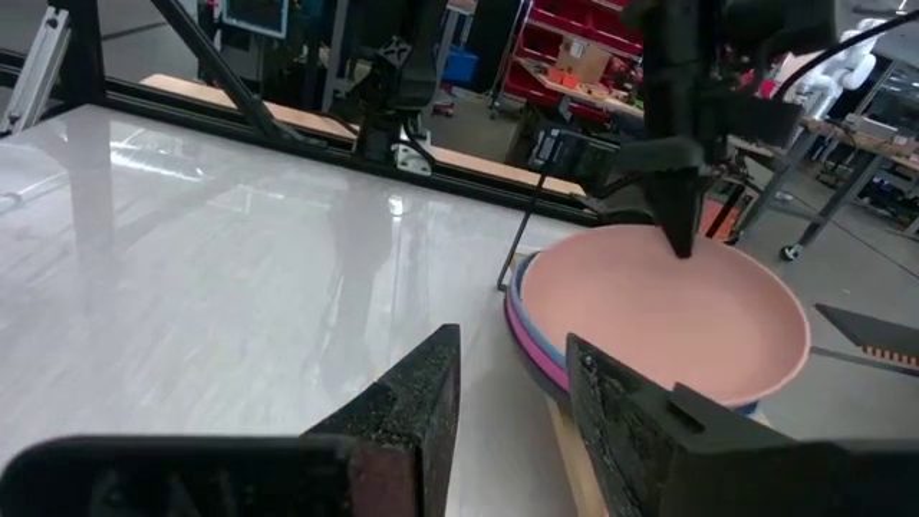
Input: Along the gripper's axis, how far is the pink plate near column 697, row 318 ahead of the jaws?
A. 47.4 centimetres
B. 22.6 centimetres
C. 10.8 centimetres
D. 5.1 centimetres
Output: B.
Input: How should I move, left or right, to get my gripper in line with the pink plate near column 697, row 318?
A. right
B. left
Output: A.
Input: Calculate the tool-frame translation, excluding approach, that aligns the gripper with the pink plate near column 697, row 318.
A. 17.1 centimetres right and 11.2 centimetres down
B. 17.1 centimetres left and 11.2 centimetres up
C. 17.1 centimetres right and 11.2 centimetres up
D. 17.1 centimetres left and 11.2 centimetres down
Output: A.
